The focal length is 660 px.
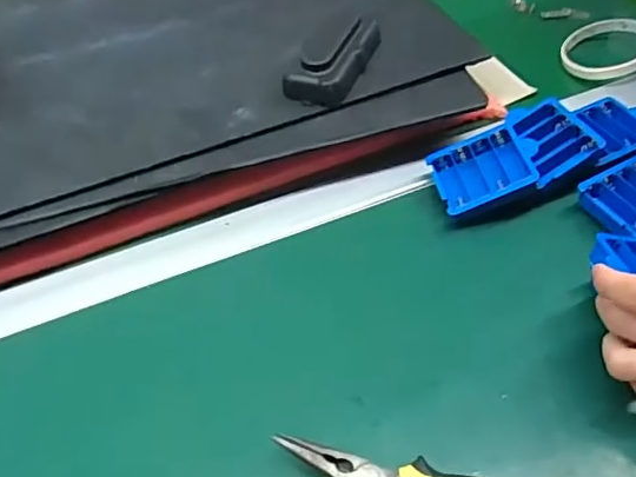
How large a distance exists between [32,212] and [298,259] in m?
0.178

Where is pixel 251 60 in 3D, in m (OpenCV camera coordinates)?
(-0.052, -0.143, 0.552)

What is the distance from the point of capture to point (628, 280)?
1.057ft

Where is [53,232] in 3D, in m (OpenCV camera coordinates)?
(-0.177, -0.003, 0.469)

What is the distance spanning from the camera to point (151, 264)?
1.560 ft

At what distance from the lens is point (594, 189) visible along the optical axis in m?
0.456

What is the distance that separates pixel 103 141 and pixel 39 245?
8.5 centimetres

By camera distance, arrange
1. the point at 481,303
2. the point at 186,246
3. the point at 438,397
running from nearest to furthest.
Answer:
the point at 438,397, the point at 481,303, the point at 186,246

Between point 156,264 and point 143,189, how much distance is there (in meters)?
0.054

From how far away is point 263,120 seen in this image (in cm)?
50.0

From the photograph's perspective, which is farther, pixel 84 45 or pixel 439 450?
pixel 84 45

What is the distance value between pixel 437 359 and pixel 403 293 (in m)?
0.060

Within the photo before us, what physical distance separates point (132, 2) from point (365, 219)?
317 mm

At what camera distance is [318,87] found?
501mm

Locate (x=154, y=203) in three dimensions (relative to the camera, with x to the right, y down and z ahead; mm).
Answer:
(-115, -24, 488)

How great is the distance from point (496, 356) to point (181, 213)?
0.814ft

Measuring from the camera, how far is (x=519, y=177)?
1.498 ft

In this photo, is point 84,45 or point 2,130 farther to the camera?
point 84,45

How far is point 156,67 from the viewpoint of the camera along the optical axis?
554 millimetres

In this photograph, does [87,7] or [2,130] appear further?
[87,7]

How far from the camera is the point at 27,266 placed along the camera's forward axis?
0.470 metres

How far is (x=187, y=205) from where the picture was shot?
49.6 cm

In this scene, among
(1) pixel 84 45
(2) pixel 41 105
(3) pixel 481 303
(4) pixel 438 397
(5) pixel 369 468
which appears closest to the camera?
(5) pixel 369 468
